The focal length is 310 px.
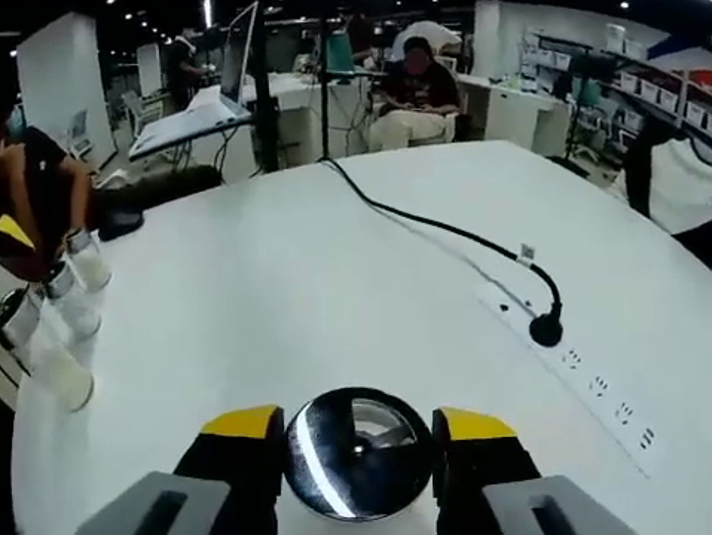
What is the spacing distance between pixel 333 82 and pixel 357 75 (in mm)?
338

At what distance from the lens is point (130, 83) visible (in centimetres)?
354.3

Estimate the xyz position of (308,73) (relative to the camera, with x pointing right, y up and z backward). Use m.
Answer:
(-0.404, 1.648, -2.270)

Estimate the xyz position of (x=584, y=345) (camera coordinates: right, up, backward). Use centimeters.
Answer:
(24.2, -8.2, -25.9)

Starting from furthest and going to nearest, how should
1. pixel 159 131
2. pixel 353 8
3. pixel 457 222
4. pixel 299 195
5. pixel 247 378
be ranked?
pixel 353 8
pixel 159 131
pixel 299 195
pixel 457 222
pixel 247 378

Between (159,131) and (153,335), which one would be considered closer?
(153,335)

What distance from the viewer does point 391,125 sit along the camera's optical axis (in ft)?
5.93

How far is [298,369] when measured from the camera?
25.6 cm

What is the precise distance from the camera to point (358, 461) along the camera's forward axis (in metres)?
0.09

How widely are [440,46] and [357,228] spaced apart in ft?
10.74

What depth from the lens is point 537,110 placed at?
2.63m

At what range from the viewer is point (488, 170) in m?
0.63

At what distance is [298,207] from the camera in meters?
0.48

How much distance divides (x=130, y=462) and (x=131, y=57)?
6046 millimetres

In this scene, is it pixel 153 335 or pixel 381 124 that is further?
pixel 381 124

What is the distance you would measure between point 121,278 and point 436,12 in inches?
252.48

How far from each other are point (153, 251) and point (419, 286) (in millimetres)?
376

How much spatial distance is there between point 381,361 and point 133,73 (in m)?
5.98

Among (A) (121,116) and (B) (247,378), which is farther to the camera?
(A) (121,116)

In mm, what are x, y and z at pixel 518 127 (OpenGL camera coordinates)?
(1662, 1448, -2675)

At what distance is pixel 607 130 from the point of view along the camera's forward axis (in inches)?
112.61

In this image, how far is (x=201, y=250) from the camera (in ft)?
1.30

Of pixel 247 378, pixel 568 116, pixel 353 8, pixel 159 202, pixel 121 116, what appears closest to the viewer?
pixel 247 378
